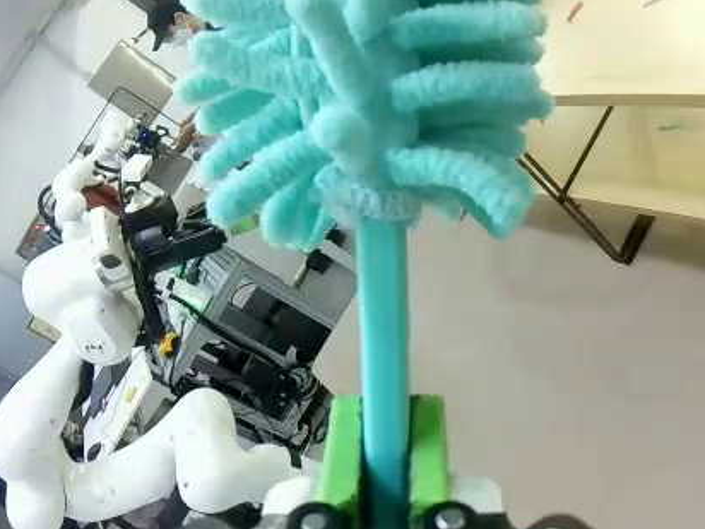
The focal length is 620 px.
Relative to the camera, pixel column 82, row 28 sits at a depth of 223 inches.
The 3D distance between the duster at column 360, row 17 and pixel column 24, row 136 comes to 262 inches.
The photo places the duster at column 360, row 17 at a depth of 4 inches.
